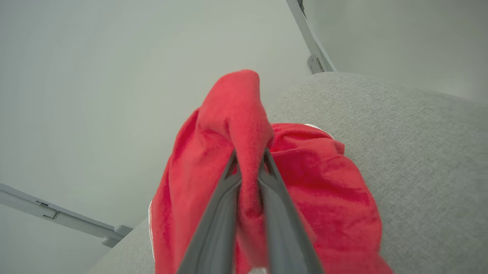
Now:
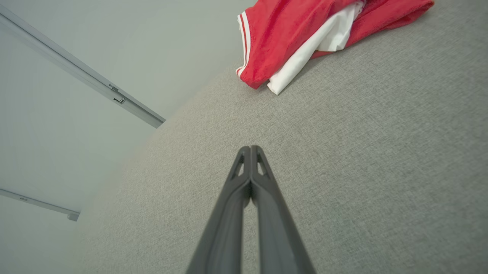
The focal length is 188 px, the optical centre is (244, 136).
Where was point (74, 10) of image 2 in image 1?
out of view
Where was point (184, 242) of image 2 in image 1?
out of view
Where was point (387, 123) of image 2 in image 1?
out of view
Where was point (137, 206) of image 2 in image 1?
out of view
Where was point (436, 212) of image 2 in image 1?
out of view
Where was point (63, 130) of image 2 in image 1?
out of view
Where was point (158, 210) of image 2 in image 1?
out of view
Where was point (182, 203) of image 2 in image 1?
out of view
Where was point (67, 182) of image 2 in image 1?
out of view
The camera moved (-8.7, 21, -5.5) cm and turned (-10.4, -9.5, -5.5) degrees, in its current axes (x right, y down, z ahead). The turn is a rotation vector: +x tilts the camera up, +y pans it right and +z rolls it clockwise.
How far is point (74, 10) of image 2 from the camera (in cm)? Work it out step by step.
Same point in image 1: out of view, so can't triangulate
Estimated depth ≈ 52.7 cm
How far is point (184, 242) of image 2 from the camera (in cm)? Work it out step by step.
Same point in image 1: out of view, so can't triangulate
Estimated depth ≈ 20.6 cm
